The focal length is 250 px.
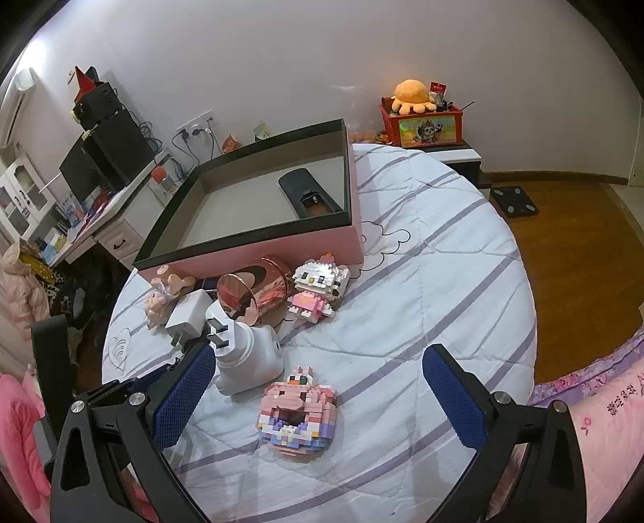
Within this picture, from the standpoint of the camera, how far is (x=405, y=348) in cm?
16.6

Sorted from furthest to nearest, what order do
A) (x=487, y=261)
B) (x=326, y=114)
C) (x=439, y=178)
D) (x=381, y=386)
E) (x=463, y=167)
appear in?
(x=326, y=114), (x=463, y=167), (x=439, y=178), (x=487, y=261), (x=381, y=386)

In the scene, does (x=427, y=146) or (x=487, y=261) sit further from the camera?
(x=427, y=146)

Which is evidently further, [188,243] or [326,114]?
[326,114]

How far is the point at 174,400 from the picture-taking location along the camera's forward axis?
0.228 ft

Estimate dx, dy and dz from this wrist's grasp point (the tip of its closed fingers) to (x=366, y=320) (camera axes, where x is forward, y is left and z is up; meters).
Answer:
(0.060, -0.037, 0.002)

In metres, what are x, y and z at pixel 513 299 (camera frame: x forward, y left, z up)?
(0.154, -0.159, -0.019)

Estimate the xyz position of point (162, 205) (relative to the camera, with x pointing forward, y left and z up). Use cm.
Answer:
(106.3, 80.0, 36.1)

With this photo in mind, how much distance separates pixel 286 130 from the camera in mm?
1062

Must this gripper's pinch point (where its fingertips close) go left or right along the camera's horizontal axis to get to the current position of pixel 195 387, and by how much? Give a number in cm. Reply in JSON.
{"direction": "left", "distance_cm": 5.1}

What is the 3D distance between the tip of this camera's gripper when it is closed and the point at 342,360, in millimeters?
56

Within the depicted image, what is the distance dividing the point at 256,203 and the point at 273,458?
0.312 meters

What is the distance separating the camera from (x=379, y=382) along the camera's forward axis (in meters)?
0.157

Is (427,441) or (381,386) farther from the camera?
(381,386)

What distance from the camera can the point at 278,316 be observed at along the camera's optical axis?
0.715 feet

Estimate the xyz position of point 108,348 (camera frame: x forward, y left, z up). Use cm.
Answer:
(26.4, 31.5, -10.9)

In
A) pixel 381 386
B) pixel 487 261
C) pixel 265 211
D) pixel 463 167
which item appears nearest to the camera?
pixel 381 386

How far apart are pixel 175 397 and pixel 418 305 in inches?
6.79

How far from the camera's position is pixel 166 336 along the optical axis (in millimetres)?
245

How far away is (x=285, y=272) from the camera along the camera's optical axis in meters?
0.215

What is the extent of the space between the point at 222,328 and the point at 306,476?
0.120 m

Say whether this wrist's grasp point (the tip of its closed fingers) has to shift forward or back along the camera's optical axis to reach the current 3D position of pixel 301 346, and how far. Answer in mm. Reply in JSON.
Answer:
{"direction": "forward", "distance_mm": 64}

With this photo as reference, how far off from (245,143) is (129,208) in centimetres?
66.1

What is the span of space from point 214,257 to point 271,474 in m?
0.202

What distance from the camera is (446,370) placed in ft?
0.279

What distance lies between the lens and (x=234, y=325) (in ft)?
0.542

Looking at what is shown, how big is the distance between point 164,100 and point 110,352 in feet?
4.199
